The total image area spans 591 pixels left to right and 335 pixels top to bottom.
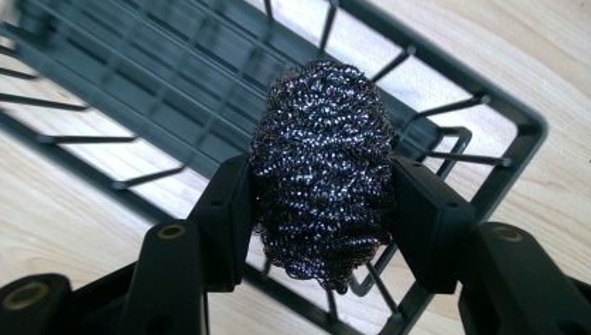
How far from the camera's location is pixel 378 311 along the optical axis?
203mm

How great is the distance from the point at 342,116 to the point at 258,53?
10.1 cm

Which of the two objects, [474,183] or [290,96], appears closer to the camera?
[290,96]

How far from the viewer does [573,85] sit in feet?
0.62

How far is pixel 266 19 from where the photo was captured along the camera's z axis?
16.2 centimetres

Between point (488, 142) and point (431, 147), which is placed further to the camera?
point (488, 142)

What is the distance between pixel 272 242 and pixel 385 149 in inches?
1.56

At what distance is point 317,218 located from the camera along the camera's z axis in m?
0.08

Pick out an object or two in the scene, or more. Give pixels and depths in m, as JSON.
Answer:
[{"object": "steel-wool scourer", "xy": [321, 168], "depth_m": 0.078}, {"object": "basket", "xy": [519, 126], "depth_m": 0.097}]

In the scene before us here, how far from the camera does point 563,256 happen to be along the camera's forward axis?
20.0 cm

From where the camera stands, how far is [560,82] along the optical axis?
190mm

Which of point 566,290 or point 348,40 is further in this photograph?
point 348,40

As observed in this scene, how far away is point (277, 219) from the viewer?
0.268 feet

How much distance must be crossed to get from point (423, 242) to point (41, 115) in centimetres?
23.2

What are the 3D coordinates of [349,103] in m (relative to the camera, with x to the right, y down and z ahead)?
(0.014, -0.016, 0.080)

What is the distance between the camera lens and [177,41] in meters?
0.16

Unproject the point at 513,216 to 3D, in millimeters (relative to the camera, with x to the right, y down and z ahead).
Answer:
(142, 32, 198)

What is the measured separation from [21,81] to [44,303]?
8.18 inches
